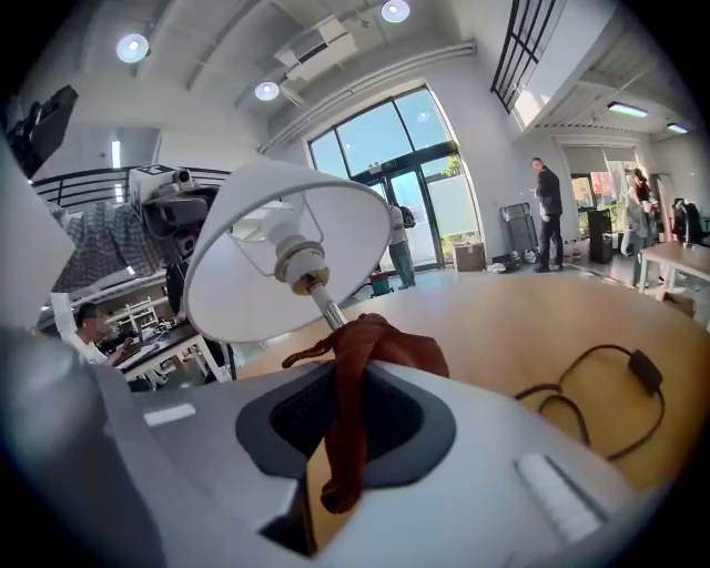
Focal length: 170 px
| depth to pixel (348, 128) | 340cm |
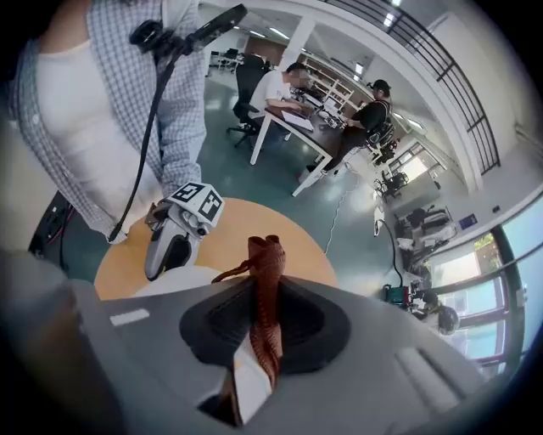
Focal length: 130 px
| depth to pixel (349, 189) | 235cm |
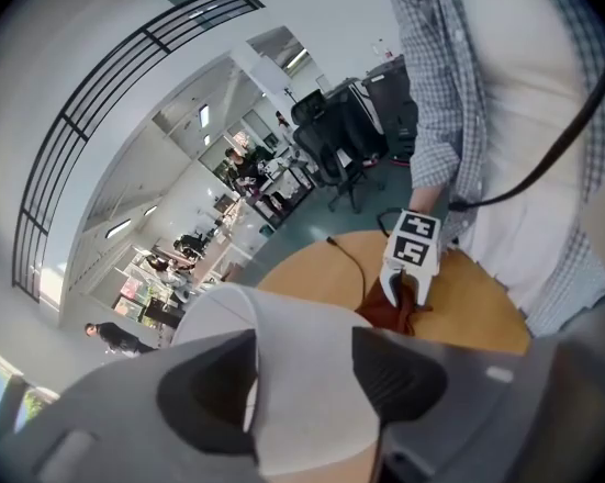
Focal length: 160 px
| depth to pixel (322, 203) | 221cm |
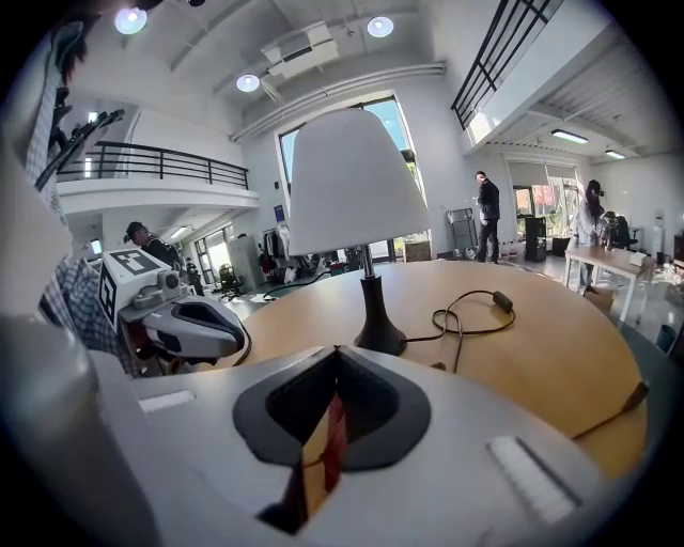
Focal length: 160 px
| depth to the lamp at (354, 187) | 15cm |
